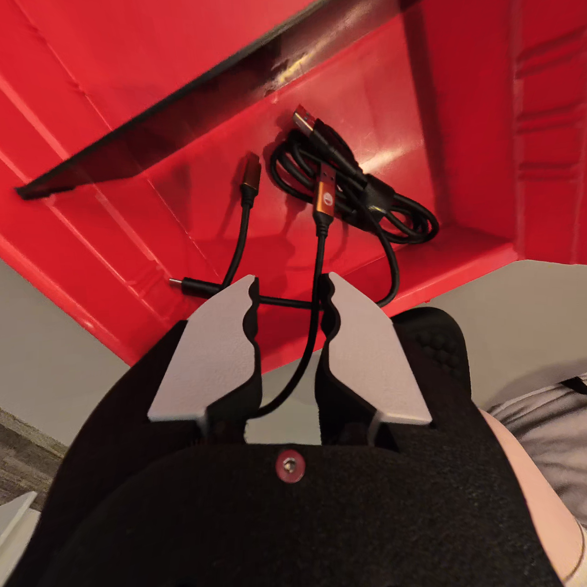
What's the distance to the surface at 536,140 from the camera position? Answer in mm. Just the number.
120
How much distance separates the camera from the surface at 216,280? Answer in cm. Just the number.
19.1
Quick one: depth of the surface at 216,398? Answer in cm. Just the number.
6.5
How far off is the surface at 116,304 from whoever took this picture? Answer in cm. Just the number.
10.1
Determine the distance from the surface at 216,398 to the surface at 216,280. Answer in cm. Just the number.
13.7
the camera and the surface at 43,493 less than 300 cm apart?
Yes.
